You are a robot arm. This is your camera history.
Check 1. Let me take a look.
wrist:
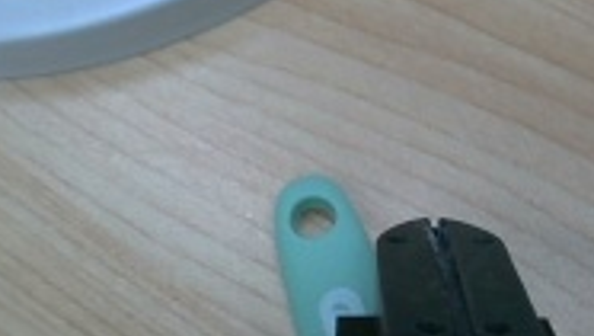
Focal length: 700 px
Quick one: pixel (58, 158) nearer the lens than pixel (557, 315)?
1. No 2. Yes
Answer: 1
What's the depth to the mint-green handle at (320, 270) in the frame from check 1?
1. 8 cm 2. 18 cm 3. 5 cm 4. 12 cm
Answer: 4
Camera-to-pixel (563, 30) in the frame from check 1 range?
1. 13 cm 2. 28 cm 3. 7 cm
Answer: 1
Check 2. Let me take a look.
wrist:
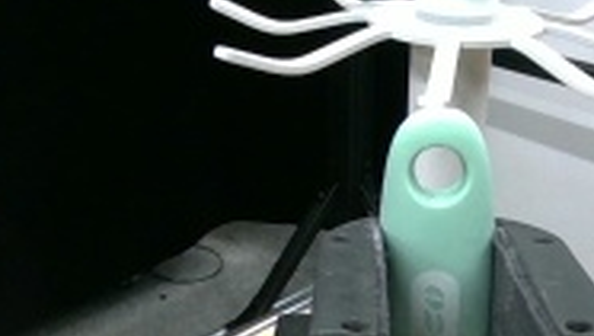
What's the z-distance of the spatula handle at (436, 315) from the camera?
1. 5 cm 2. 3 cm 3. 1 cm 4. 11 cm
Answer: 4
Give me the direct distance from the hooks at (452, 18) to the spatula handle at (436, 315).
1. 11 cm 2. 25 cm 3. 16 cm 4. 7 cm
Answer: 4
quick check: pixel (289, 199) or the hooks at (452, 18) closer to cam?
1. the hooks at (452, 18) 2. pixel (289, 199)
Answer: 1
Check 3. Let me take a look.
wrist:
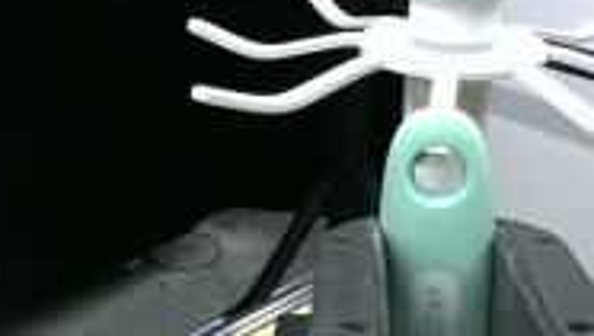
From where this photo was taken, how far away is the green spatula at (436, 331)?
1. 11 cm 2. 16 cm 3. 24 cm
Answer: 1
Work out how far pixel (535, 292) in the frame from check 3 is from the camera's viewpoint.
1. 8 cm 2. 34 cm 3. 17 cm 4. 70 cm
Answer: 1
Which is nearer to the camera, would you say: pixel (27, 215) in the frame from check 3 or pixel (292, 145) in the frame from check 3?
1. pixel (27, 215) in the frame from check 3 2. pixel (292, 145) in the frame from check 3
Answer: 1
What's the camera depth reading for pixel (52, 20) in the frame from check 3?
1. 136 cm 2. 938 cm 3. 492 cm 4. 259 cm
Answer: 1
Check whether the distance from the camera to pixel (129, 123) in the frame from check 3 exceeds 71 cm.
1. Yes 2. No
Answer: 1
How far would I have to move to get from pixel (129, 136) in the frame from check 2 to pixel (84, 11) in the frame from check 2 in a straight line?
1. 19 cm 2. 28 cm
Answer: 2
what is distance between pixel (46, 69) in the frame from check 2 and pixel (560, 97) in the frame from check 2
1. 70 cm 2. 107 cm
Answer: 2
